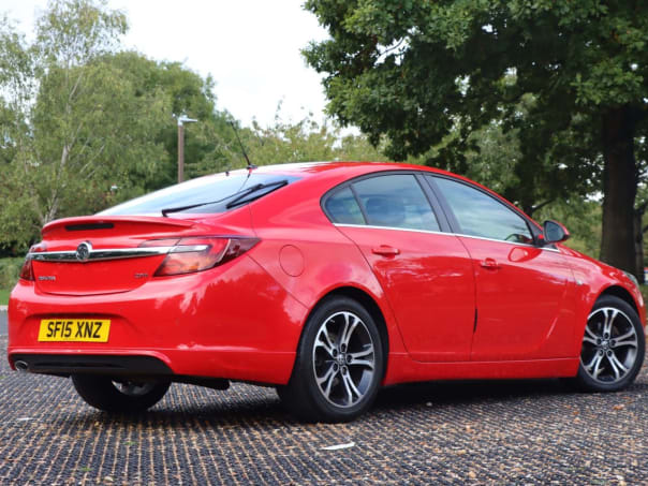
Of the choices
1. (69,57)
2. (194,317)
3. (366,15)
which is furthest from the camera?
(69,57)

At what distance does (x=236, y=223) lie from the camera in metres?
5.09

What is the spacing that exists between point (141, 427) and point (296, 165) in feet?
6.45

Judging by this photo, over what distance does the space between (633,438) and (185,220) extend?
268cm

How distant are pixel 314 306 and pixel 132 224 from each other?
1.11 meters

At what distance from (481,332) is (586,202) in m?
31.7

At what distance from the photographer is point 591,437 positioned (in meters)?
4.94

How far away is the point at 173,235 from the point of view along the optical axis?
4967 mm

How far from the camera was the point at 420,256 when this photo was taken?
5.84 meters

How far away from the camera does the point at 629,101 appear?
16.2m

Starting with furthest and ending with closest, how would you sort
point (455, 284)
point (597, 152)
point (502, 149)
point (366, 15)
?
point (502, 149) > point (597, 152) > point (366, 15) > point (455, 284)

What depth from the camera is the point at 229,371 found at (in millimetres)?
4926

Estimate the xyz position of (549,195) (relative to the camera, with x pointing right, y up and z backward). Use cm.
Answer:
(632, 132, -2578)

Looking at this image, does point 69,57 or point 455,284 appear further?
point 69,57

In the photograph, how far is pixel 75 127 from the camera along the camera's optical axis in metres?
43.5

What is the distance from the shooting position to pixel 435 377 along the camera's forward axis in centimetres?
592

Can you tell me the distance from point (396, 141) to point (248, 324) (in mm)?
16076

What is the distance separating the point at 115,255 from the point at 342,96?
48.8 ft

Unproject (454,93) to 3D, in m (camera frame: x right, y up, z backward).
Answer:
(2.64, 3.02, -18.67)

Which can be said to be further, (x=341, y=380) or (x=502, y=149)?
(x=502, y=149)

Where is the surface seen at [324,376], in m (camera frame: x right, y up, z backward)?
(0.00, -0.76, -5.25)

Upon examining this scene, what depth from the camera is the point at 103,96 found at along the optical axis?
4276 cm
